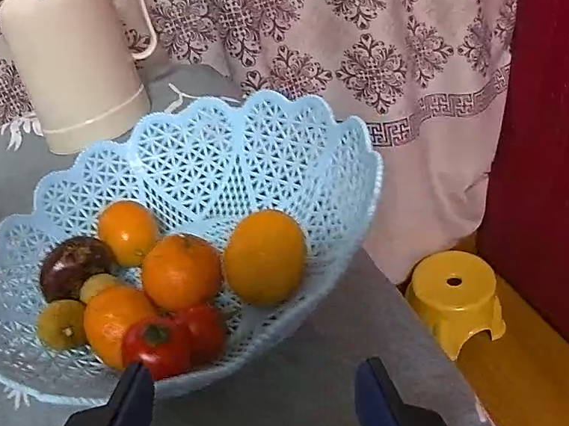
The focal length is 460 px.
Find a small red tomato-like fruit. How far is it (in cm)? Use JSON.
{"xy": [161, 343], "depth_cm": 16.5}
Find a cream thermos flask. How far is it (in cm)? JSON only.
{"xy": [61, 25], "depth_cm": 37.5}
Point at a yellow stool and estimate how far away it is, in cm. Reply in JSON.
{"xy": [451, 288], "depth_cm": 94.1}
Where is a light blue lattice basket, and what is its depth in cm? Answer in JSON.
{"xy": [211, 164], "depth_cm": 29.3}
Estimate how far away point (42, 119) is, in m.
0.44
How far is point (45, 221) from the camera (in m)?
0.27
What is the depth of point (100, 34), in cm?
40.3
